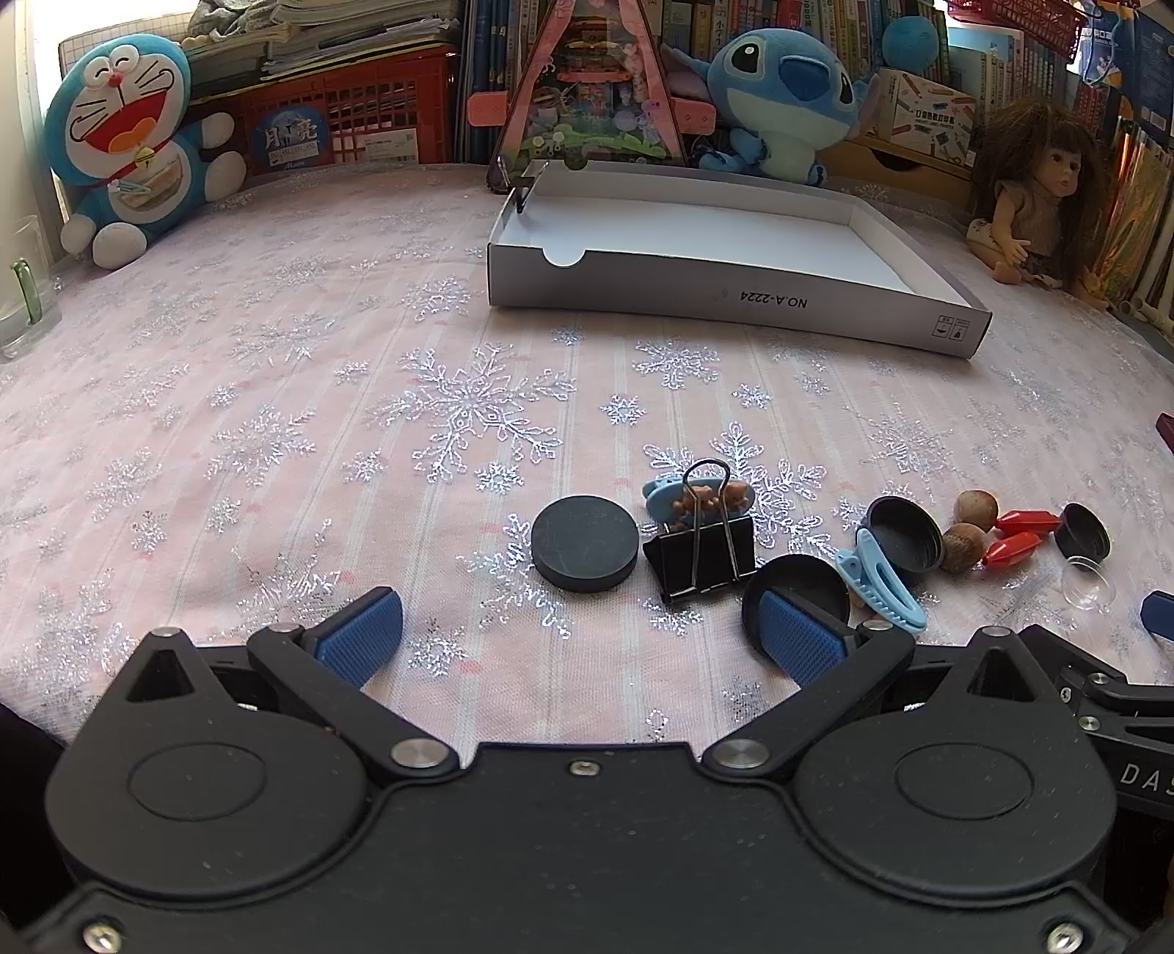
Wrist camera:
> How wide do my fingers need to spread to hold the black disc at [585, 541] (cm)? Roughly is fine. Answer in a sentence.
A gripper closing on the black disc at [585, 541] needs an opening of about 3 cm.
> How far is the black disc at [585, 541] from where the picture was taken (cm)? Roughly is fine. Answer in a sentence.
Relative to the camera, the black disc at [585, 541] sits at a depth of 17 cm.
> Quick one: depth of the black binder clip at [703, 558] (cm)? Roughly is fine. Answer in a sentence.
The distance between the lens and the black binder clip at [703, 558] is 16 cm.
